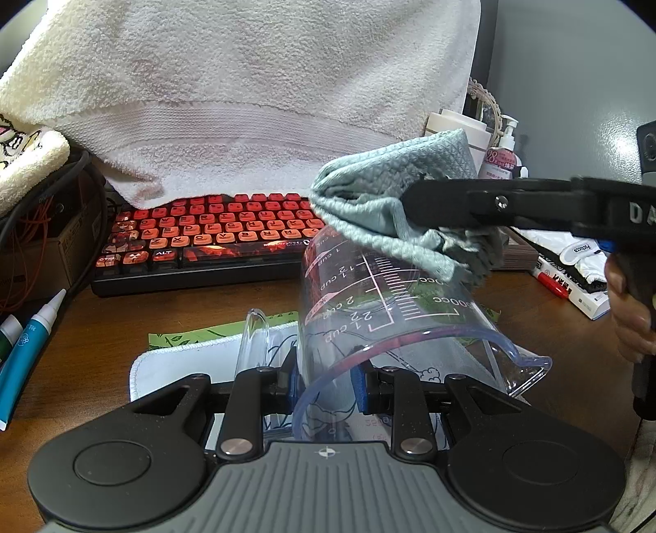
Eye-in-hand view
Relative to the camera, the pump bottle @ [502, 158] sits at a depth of 0.39 m.
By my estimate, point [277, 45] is 0.24 m from the camera.
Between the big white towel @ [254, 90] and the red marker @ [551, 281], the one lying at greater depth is the red marker.
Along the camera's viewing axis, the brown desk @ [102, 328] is 0.16 m out.
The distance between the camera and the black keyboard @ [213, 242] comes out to 0.23 m.
